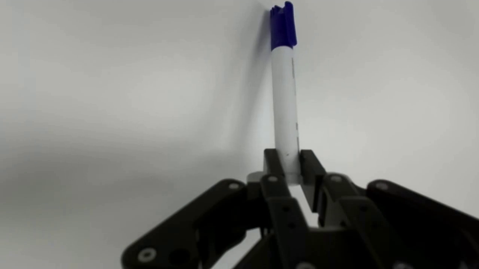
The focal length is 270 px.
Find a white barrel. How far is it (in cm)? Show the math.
Pixel: (284, 93)
Opposite edges: (281, 46), (289, 184)
Size in pixels = √((289 - 281)² + (184 - 46)²) = 138 px
True size ≈ 9.0 cm
Depth = focal length × true size / size in pixels = 270 × 9.0 / 138 = 17.6 cm
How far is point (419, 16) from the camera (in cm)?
28.9
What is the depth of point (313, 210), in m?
0.144
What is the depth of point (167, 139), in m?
0.175
